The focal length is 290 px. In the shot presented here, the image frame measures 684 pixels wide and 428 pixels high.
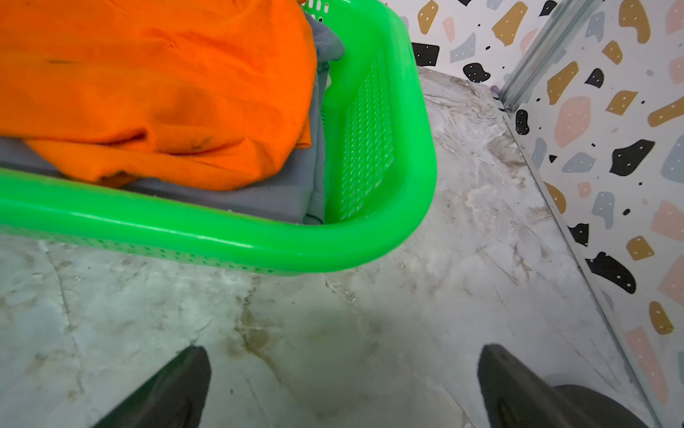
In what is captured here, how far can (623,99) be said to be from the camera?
316mm

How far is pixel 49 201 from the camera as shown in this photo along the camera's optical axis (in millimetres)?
85

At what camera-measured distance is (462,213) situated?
0.27 meters

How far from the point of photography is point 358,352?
0.18 m

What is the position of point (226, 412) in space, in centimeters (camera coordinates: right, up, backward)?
(-5.7, -9.1, -14.8)

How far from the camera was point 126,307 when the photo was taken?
0.16m

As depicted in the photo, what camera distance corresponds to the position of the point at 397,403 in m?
0.17

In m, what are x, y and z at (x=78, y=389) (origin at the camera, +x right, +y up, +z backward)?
(-0.124, -0.076, -0.140)

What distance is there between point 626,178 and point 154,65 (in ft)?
1.48

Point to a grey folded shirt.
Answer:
(261, 202)

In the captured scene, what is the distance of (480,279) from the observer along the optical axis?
0.23 m

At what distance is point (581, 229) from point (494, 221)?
168mm

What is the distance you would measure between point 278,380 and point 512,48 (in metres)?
0.52

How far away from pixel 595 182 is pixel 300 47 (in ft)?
1.22

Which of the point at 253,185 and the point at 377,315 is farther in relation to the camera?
the point at 377,315

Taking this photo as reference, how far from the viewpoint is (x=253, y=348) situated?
0.545ft

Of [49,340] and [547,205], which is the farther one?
[547,205]

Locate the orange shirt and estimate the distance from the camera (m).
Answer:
[120,54], 0.162 m

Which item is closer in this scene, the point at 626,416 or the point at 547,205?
the point at 626,416
